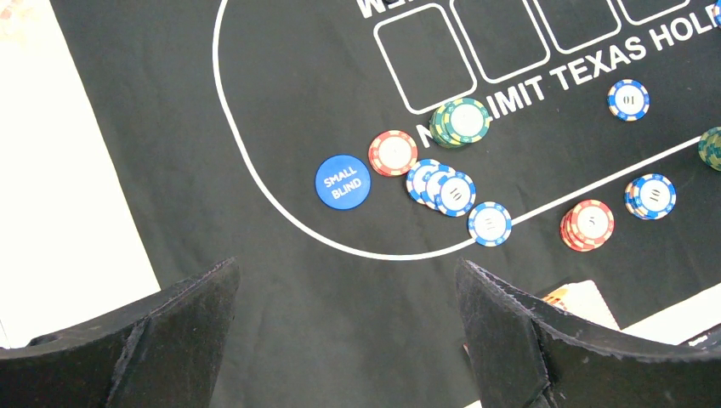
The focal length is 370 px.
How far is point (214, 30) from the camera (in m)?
0.331
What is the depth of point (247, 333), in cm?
31.2
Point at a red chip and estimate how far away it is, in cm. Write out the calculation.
Location: (393, 153)
Edges: (368, 153), (417, 153)
Size in the image = 417 - 368 = 49 px
Real size: about 4.3 cm
Distance = focal length * real size / size in the image = 370 * 4.3 / 49 = 32.5 cm
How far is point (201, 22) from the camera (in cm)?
33.1
